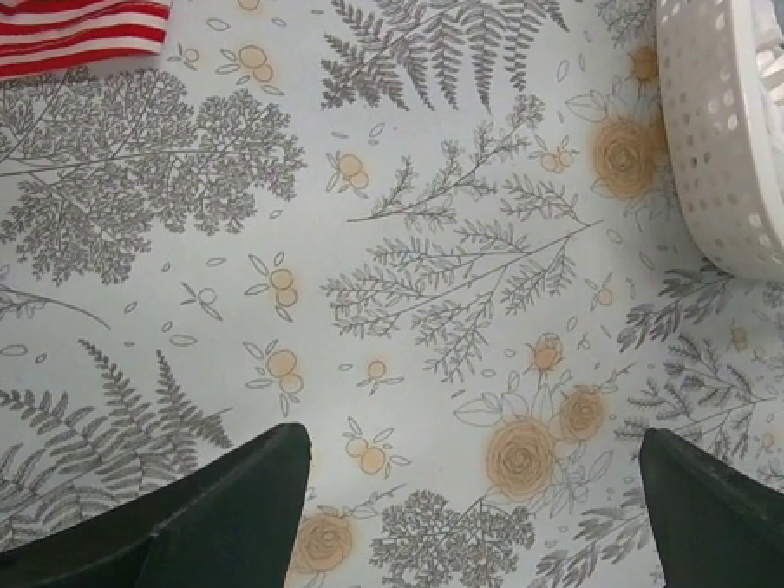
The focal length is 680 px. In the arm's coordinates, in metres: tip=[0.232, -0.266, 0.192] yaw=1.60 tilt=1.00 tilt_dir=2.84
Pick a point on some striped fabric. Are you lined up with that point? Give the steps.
Striped fabric: pixel (28, 7)
Where the gripper would land, going straight down: (303, 414)
Offset right in the image ≈ -0.108 m
Offset up in the image ≈ 0.152 m
Image right, in the arm's axes = (cos(yaw), sin(yaw)) = (cos(1.60), sin(1.60)) = (-0.029, 1.000)
Image up, in the arm's axes = (-sin(yaw), cos(yaw)) = (-1.000, -0.029)
Move = offset right · image right + offset up · image up = -0.108 · (-0.029, 1.000) + 0.152 · (-1.000, -0.029) = (-0.149, -0.112) m
Goal = tip + move = (0.232, -0.266) + (-0.149, -0.112) = (0.083, -0.378) m
Length of the move = √((-0.149)² + (-0.112)²) = 0.186 m
Lined up (within 0.02 m)? 0.186 ≥ 0.02, so no
